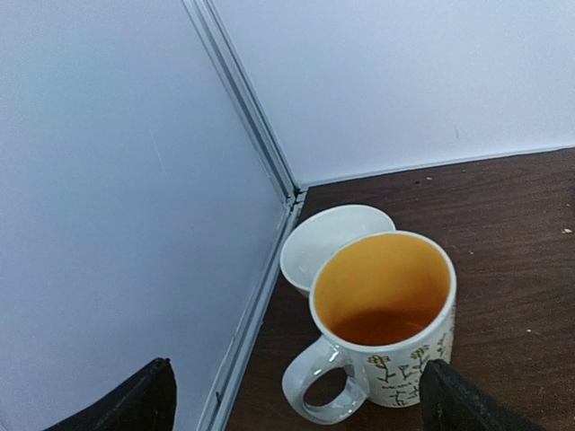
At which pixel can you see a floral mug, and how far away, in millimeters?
(386, 314), 231 millimeters

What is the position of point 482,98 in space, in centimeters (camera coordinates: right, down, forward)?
(27.9, -19.0, 36.9)

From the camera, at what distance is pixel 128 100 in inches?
10.42

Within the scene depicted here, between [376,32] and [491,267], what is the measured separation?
33.8 cm

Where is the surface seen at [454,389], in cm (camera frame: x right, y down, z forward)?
(4.5, 4.7, 7.0)

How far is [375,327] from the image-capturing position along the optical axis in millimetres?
233

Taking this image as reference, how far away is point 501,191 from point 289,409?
0.363 metres

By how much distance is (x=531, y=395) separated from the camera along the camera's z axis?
0.529ft

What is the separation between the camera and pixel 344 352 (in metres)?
0.150

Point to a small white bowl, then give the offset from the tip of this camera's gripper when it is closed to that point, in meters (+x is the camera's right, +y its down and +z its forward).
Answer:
(332,237), offset (0.040, -0.039, 0.243)

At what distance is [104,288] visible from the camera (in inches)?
8.72

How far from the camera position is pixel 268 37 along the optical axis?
1.302 ft

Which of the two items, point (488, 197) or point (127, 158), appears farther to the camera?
point (488, 197)

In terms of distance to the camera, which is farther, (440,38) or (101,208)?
(440,38)

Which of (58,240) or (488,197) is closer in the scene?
(58,240)

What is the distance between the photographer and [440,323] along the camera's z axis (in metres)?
0.135

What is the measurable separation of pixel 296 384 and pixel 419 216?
28.1 cm

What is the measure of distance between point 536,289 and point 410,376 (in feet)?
0.589

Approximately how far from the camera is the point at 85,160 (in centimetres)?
21.8
